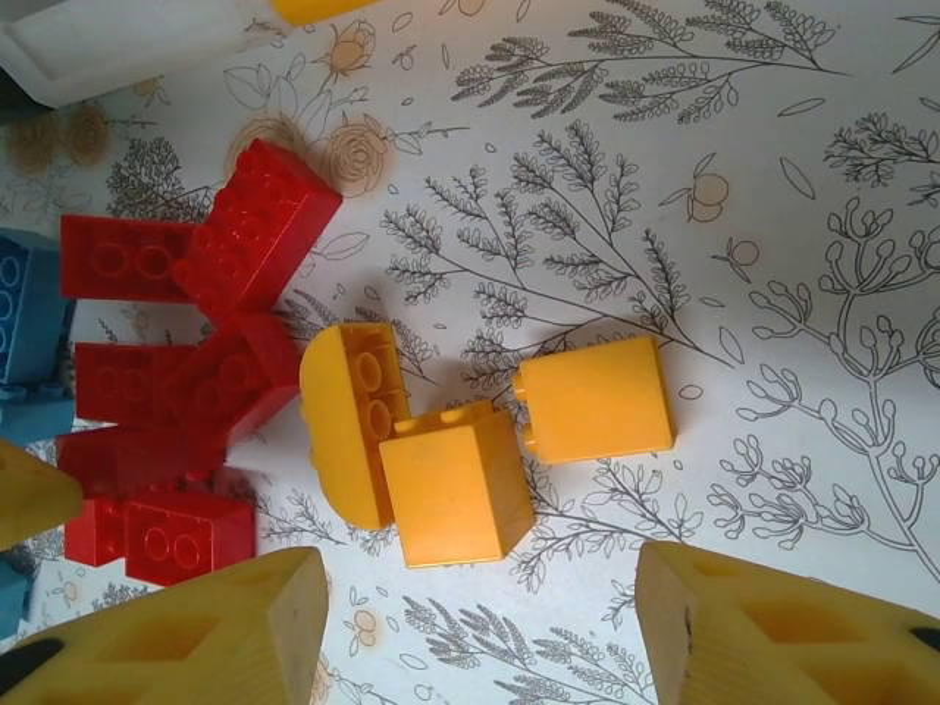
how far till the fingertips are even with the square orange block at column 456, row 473 62 mm from the fingertips.
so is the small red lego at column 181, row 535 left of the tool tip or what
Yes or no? Yes
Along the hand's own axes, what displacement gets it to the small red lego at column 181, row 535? In the end effector's own frame, reaching the small red lego at column 181, row 535 takes a move of 112 mm to the left, 84 mm down and 99 mm forward.
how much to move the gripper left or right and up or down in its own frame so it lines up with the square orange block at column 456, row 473 It's 6 mm to the left and 27 mm down in the gripper's frame.
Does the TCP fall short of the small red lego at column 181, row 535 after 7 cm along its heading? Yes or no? Yes
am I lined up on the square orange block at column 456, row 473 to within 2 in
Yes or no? Yes
